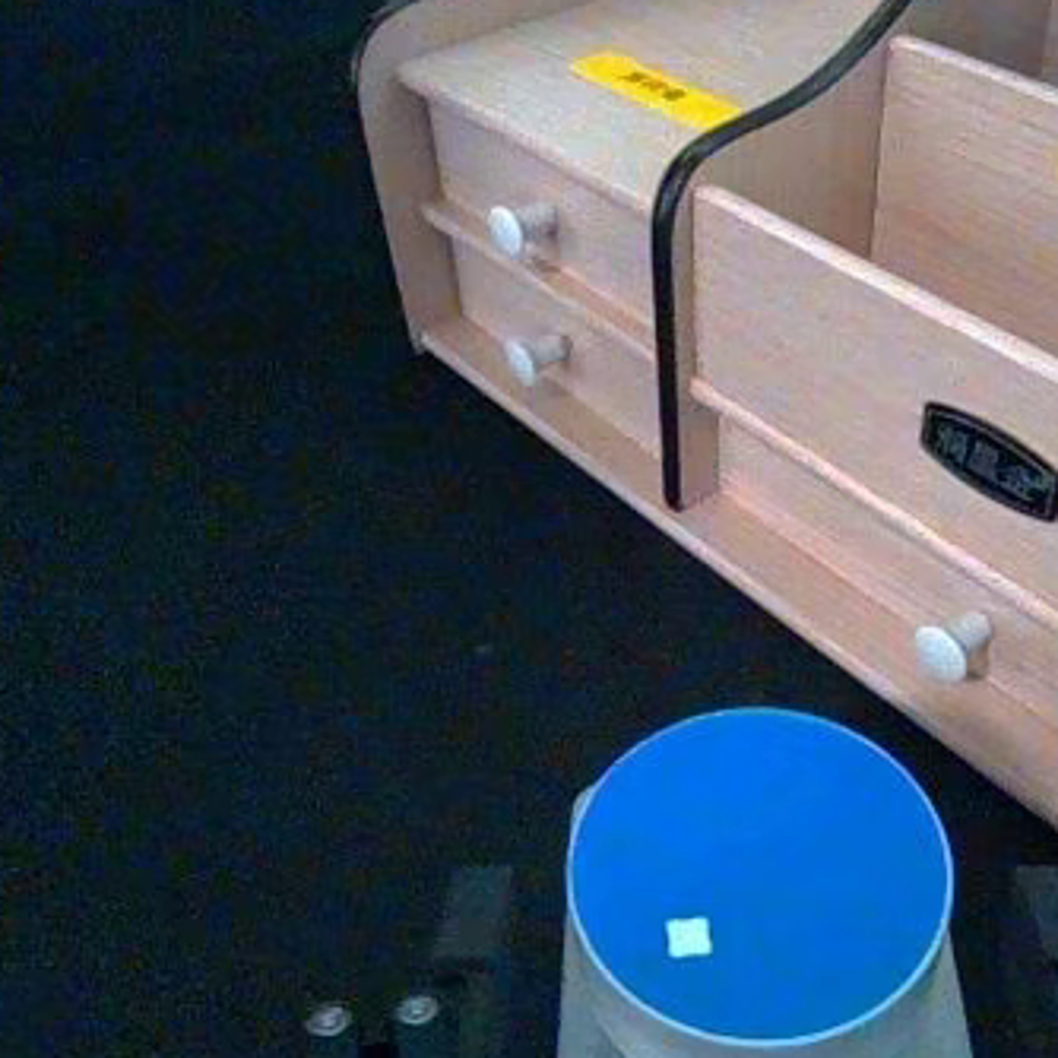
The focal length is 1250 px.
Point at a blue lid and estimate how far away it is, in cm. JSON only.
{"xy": [758, 879], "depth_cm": 17.2}
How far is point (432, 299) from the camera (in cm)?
35.0
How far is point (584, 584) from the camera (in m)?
0.291
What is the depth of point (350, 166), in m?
0.450
